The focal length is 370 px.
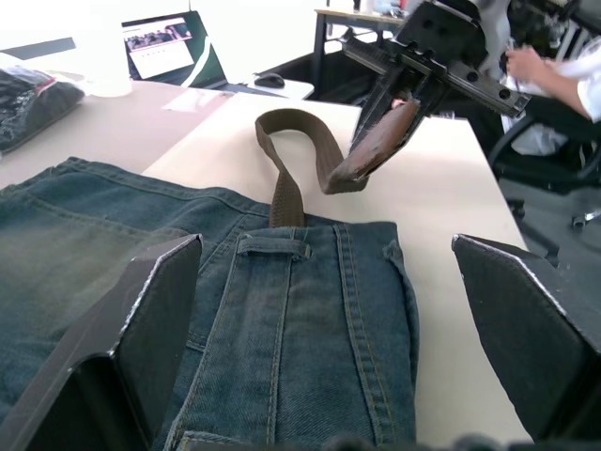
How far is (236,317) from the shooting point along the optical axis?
8.75 inches

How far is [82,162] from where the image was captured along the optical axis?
38.3 centimetres

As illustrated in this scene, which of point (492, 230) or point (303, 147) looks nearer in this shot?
point (492, 230)

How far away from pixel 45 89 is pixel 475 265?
0.572 m

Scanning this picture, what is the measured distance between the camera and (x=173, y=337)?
77 mm

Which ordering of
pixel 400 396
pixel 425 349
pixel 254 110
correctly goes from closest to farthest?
1. pixel 400 396
2. pixel 425 349
3. pixel 254 110

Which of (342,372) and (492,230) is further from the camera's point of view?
(492,230)

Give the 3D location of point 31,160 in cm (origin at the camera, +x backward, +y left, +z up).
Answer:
(-40.8, 30.0, 7.2)

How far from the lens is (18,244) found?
11.05 inches

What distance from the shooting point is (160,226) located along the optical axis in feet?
1.021

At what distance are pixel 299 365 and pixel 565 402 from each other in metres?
0.144

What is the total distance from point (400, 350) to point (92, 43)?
23.97 inches

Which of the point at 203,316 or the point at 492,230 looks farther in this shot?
the point at 492,230

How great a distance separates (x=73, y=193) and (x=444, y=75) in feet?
1.079

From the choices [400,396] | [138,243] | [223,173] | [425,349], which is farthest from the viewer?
[223,173]

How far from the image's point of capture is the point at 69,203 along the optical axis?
33.1 cm

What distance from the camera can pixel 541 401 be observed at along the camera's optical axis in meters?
0.067

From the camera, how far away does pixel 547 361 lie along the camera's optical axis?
0.065 m

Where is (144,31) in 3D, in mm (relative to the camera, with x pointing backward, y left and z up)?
(-976, 417, 517)

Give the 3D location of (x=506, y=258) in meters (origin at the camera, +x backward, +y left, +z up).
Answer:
(-0.077, -0.043, -0.007)

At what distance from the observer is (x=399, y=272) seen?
10.31 inches

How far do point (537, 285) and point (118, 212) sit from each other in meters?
0.329
